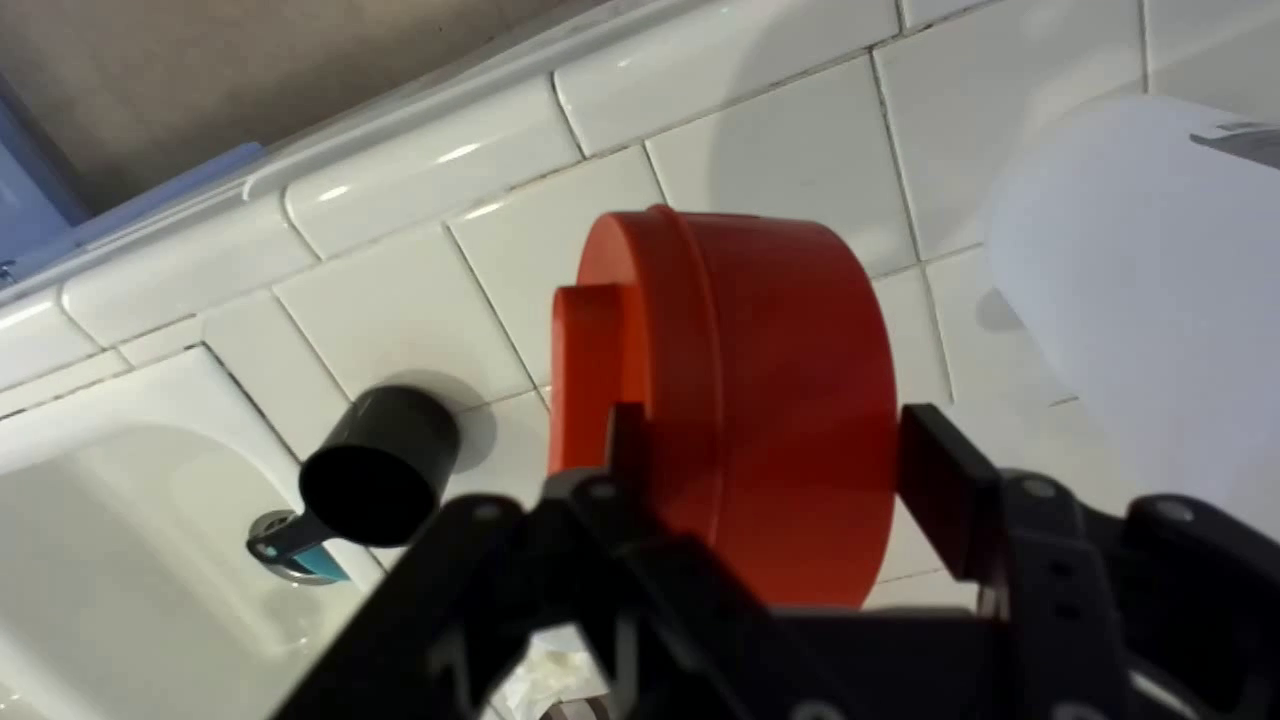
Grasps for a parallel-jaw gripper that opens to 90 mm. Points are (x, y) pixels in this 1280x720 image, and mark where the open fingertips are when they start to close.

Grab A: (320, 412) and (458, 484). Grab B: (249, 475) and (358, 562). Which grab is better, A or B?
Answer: A

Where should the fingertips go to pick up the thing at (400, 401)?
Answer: [[297, 454], [418, 528]]

